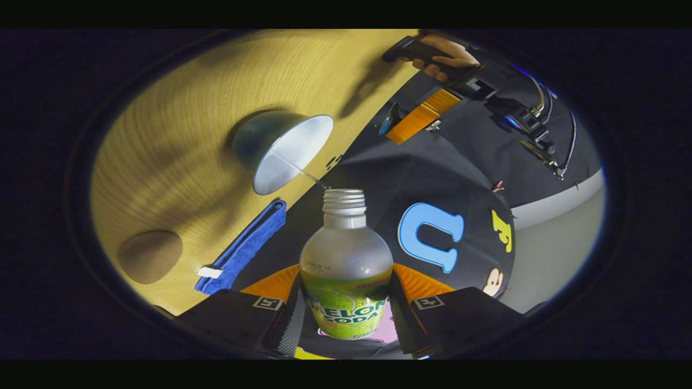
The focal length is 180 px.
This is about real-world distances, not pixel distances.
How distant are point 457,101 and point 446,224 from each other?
1.711 ft

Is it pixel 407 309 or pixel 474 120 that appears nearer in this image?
pixel 407 309

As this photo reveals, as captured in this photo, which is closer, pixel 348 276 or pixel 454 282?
pixel 348 276

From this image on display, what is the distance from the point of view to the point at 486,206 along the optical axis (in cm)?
55.2

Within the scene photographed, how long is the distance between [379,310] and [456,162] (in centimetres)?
61.4

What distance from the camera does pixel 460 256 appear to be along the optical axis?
1.651 ft

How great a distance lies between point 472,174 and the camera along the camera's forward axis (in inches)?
20.00

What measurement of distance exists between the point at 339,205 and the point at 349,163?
1.656 ft

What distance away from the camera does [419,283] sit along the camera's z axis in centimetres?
8.8

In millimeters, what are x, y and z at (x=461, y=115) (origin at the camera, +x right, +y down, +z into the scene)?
(461, -382, 503)

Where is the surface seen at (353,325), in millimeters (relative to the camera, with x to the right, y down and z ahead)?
(5, 107, 96)

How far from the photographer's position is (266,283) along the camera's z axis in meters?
0.09

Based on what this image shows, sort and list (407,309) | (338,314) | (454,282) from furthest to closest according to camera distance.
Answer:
1. (454,282)
2. (338,314)
3. (407,309)

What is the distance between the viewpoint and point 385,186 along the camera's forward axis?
558mm

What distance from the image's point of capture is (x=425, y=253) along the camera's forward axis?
0.50m

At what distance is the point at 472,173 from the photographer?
1.668 feet

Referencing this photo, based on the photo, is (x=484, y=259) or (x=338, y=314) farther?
(x=484, y=259)

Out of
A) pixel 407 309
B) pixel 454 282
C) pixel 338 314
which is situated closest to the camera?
pixel 407 309

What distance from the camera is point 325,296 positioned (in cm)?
8.7

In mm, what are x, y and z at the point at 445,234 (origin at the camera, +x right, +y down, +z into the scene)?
(344, 141, 523)

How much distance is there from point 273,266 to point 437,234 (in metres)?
0.54

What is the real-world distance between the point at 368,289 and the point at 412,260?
50.0 cm

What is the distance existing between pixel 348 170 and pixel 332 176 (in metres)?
0.06
